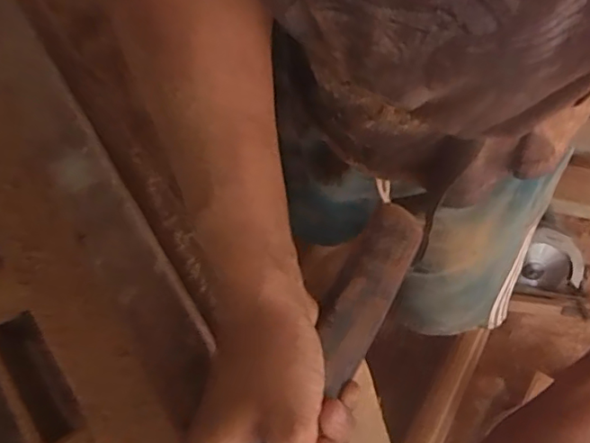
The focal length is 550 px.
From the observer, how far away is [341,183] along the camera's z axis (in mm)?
605

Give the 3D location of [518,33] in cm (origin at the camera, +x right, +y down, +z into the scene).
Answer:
(10.5, -8.6, 25.0)

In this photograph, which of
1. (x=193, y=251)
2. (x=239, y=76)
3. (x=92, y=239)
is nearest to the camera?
(x=239, y=76)

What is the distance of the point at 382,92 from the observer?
33.6 centimetres

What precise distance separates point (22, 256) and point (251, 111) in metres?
0.317

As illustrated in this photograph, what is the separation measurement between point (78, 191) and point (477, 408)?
882mm

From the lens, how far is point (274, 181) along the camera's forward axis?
0.329 m

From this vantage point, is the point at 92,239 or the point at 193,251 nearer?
the point at 92,239

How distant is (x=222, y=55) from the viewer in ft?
1.024

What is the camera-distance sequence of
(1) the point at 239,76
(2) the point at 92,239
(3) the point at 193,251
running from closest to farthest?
1. (1) the point at 239,76
2. (2) the point at 92,239
3. (3) the point at 193,251

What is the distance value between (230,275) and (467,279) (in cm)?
46.7

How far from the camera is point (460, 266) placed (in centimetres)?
65.1

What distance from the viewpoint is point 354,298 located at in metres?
0.339

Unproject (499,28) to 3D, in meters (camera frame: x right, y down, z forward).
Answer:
(0.096, -0.089, 0.251)

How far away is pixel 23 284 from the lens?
0.524 m

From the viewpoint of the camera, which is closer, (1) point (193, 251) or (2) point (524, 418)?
(2) point (524, 418)

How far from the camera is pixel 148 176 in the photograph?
553mm

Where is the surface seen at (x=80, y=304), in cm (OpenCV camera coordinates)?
(-18.5, 7.5, 50.9)

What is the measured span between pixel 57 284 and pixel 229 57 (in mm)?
306

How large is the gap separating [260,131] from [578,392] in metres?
0.242

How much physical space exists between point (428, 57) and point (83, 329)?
379 millimetres

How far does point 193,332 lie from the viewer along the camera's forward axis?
0.391 metres
